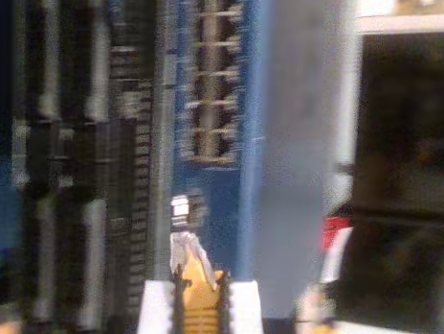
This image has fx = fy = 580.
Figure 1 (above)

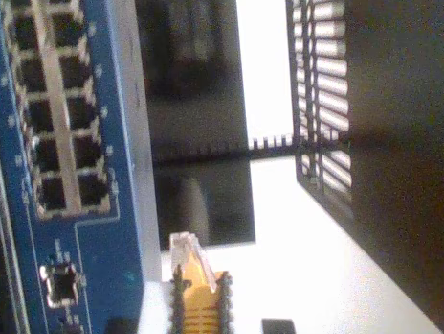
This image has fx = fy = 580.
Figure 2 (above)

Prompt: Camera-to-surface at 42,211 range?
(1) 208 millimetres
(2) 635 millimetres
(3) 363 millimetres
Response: 1

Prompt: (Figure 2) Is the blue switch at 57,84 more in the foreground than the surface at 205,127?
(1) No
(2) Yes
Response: 2

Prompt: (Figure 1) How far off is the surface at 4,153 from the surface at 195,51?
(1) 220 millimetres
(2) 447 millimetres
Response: 1

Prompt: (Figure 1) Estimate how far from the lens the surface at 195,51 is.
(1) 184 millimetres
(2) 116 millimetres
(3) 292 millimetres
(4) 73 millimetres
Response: 3

